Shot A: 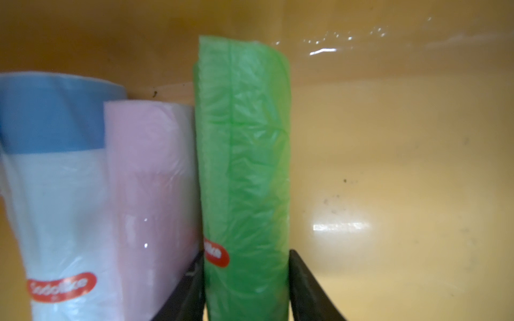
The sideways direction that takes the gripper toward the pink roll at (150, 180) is left.
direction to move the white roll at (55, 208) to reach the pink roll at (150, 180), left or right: right
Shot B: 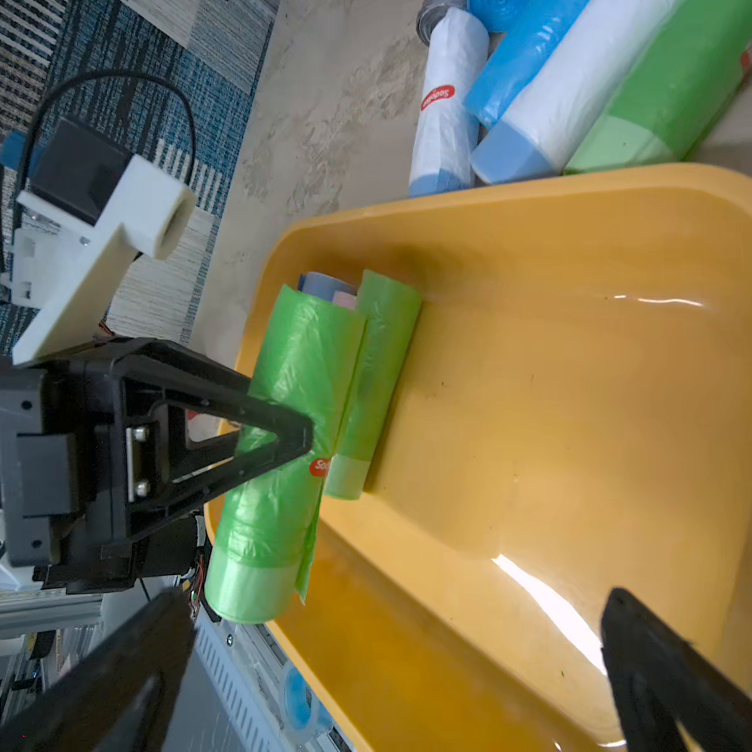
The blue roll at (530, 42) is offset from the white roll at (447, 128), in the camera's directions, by 4.5 cm to the right, 2.7 cm up and 3.9 cm back.
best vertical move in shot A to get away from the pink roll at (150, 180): down
